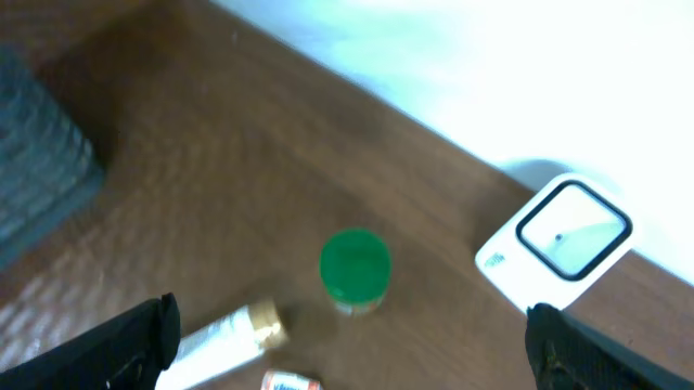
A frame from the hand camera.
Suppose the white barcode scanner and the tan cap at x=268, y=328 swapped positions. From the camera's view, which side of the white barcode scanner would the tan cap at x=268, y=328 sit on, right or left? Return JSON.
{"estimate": "right"}

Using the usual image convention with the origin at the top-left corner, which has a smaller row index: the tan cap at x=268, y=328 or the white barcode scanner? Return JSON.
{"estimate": "the white barcode scanner"}

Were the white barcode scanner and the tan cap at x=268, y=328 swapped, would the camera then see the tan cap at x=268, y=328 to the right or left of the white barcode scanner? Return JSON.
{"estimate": "right"}

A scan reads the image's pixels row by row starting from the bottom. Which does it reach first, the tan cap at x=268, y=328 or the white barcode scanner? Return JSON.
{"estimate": "the tan cap"}

